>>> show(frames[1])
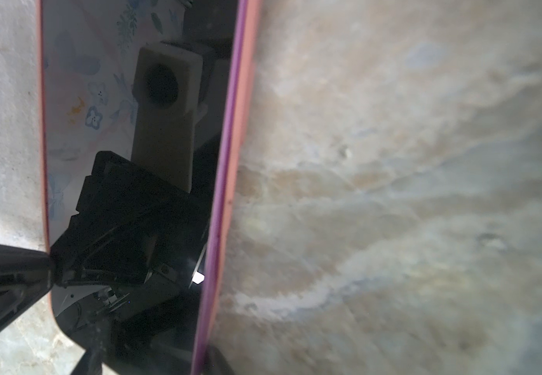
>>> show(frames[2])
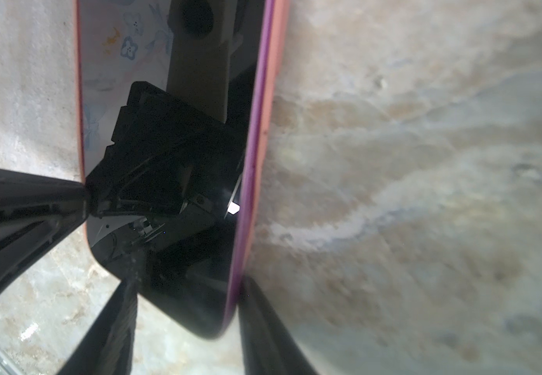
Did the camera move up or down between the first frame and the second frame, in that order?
down
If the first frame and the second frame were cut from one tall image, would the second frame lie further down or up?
down
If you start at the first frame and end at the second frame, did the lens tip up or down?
down
